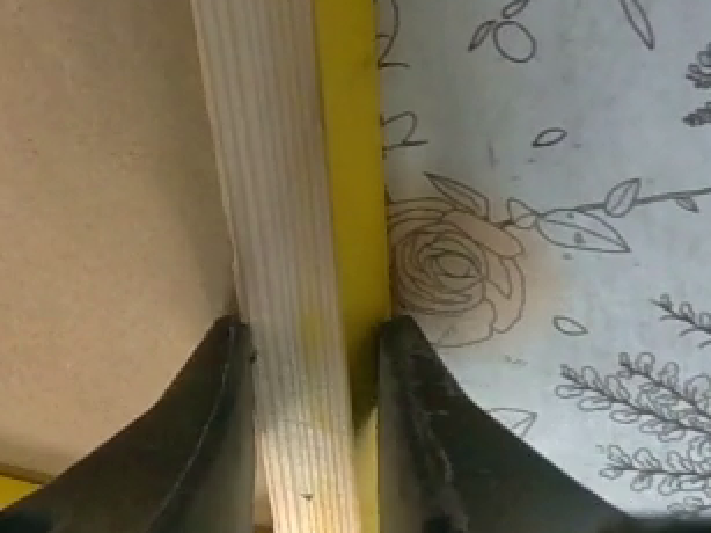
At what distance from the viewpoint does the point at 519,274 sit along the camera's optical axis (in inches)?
5.52

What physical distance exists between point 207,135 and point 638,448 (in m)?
0.078

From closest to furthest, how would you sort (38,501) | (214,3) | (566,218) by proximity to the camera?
(38,501)
(214,3)
(566,218)

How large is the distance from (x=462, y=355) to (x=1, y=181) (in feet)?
0.245

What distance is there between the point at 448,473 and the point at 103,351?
0.091 m

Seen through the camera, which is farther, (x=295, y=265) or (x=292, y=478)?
(x=292, y=478)

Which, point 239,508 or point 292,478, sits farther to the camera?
point 292,478

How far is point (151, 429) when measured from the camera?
0.327 feet

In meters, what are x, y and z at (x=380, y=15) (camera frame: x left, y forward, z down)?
(-0.003, 0.125, -0.032)

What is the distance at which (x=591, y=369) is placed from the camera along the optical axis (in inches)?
5.74

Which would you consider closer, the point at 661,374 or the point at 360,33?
the point at 360,33

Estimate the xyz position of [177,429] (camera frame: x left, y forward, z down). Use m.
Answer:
(0.018, 0.099, 0.016)

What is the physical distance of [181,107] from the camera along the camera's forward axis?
0.436 ft

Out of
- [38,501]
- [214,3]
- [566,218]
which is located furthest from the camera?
[566,218]

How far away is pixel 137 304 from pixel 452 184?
54 mm

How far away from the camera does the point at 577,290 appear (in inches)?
5.47

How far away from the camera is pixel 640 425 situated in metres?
0.149

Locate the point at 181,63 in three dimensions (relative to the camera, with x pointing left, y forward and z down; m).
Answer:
(0.023, 0.129, -0.026)

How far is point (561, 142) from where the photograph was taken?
4.99 inches

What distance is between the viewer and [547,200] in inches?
5.21

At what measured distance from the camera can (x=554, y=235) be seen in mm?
135
